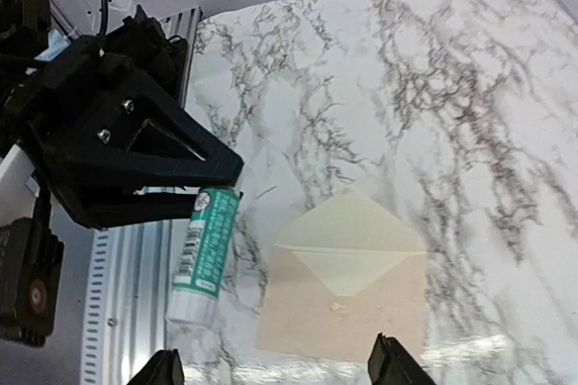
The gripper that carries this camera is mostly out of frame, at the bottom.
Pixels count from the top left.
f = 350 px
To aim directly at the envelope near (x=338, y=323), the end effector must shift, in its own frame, down.
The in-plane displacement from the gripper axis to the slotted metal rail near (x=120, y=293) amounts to 17.6 cm left and 19.9 cm down.
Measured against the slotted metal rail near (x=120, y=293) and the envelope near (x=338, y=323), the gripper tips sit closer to the envelope.
